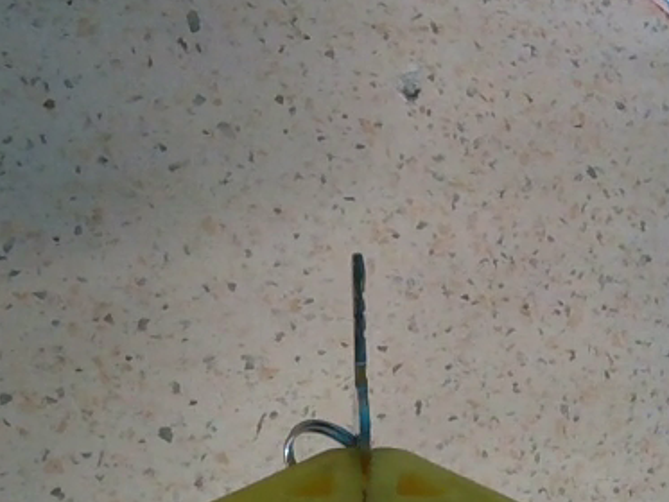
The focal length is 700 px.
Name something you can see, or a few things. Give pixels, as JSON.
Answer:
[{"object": "key", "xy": [361, 332]}, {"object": "small wire ring", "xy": [316, 429]}]

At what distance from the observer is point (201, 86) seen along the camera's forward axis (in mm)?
180

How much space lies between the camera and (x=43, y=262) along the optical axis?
0.168 meters

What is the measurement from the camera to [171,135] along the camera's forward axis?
178 millimetres

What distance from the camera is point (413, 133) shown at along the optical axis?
0.669 feet

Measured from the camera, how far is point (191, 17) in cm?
17.8

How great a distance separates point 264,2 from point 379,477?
0.141 metres

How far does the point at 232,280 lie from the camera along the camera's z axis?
0.185 meters

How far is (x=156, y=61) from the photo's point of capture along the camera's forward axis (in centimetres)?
17.5

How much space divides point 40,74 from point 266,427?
0.106m

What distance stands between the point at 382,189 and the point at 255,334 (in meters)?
0.055

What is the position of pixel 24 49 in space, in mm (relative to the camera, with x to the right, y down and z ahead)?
(-73, -47, 164)

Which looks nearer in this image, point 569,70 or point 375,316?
point 375,316

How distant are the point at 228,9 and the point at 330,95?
3.5cm

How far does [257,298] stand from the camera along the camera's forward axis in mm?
188

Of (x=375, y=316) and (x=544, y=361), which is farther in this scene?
(x=544, y=361)

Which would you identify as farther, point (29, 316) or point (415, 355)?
point (415, 355)

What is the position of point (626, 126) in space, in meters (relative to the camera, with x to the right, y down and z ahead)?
(0.100, -0.043, 0.235)
